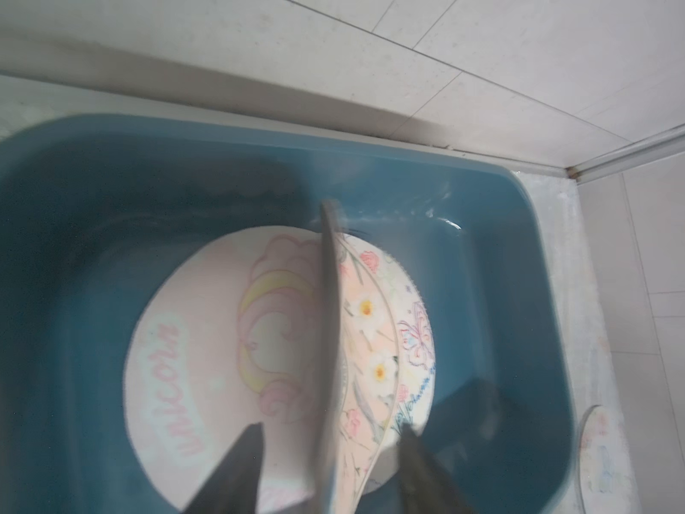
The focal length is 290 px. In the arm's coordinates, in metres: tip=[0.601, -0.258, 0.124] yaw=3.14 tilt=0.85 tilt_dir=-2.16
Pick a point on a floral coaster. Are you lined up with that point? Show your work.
Floral coaster: pixel (368, 320)
Spot straight below the gripper: (255, 385)
Offset right in the image ≈ 0.082 m
Offset up in the image ≈ 0.035 m
Image right, in the arm's axes = (cos(yaw), sin(yaw)) = (cos(3.14), sin(3.14)) = (-1.000, 0.002)
Image up, in the arm's axes = (-sin(yaw), cos(yaw)) = (-0.002, -1.000)
Move = offset right × image right + offset up × image up = 0.082 × (-1.000, 0.002) + 0.035 × (-0.002, -1.000) = (-0.082, -0.035) m
New position = tip + move = (0.601, -0.258) + (-0.082, -0.035) = (0.519, -0.293) m
Distance to move = √((-0.082)² + (-0.035)²) = 0.089 m
Lined up (within 0.02 m)? 0.089 ≥ 0.02, so no
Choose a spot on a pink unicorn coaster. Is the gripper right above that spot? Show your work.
Pink unicorn coaster: pixel (206, 356)
Spot straight below the gripper: (255, 385)
Offset right in the image ≈ -0.027 m
Offset up in the image ≈ 0.016 m
Image right, in the arm's axes = (cos(yaw), sin(yaw)) = (cos(3.14), sin(3.14)) = (-1.000, 0.002)
Image up, in the arm's axes = (-sin(yaw), cos(yaw)) = (-0.002, -1.000)
Move = offset right × image right + offset up × image up = -0.027 × (-1.000, 0.002) + 0.016 × (-0.002, -1.000) = (0.027, -0.016) m
New position = tip + move = (0.601, -0.258) + (0.027, -0.016) = (0.628, -0.274) m
Distance to move = √(0.027² + (-0.016)²) = 0.031 m
Lined up (within 0.02 m)? 0.031 ≥ 0.02, so no
